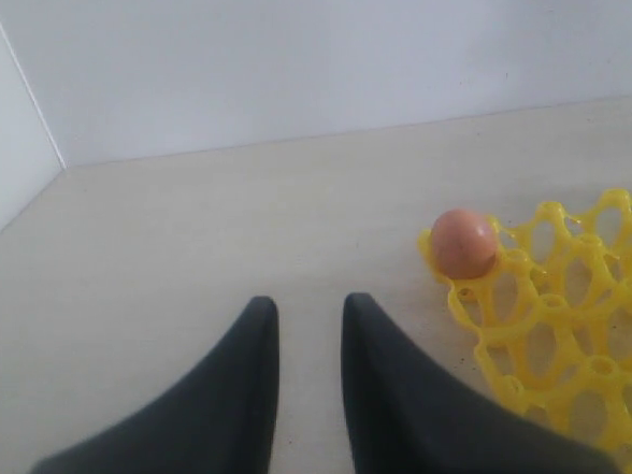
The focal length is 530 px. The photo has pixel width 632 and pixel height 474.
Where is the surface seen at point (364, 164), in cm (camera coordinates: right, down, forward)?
(5.7, -8.4, 61.4)

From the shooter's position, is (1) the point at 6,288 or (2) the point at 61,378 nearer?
(2) the point at 61,378

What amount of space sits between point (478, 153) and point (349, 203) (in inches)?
6.53

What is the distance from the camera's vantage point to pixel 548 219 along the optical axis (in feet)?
1.26

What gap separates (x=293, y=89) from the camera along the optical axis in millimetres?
669

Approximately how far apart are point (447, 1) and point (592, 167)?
24.2cm

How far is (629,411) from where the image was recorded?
272mm

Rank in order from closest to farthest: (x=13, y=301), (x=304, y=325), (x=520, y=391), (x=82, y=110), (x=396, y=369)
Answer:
(x=396, y=369)
(x=520, y=391)
(x=304, y=325)
(x=13, y=301)
(x=82, y=110)

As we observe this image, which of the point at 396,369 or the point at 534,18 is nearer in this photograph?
the point at 396,369

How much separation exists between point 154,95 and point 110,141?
10.4cm

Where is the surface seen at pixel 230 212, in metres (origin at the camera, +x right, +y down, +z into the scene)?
(-0.093, -0.027, 0.571)

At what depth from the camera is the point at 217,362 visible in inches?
3.39

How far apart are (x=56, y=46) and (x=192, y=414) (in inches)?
27.71

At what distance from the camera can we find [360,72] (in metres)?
0.65

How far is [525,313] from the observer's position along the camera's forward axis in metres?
0.33

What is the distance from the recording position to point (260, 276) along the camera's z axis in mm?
462

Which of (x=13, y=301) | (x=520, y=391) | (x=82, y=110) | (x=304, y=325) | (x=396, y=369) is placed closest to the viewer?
(x=396, y=369)

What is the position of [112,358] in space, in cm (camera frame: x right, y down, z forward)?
(-15.6, 9.3, 41.1)

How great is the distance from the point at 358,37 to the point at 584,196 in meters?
0.31

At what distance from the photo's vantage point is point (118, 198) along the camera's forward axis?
2.126 feet

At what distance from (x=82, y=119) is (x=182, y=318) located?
0.41m

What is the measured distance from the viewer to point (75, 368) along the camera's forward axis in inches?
16.13

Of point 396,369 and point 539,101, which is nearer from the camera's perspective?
point 396,369
